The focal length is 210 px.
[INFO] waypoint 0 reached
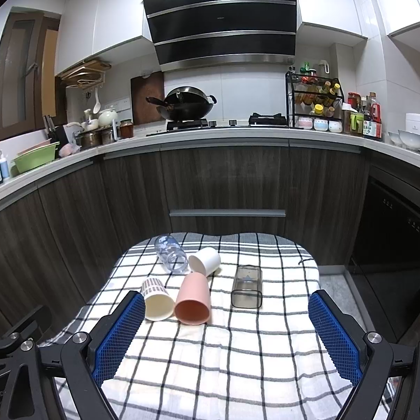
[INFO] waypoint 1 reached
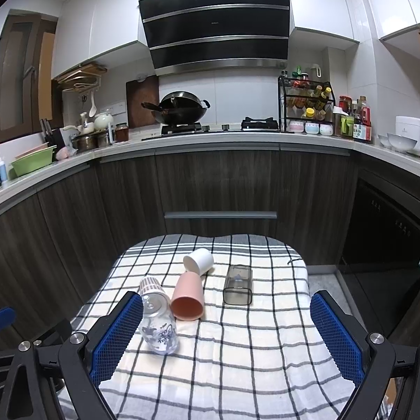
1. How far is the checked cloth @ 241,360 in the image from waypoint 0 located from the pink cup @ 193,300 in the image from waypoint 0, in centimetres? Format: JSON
{"result_cm": 14.3}
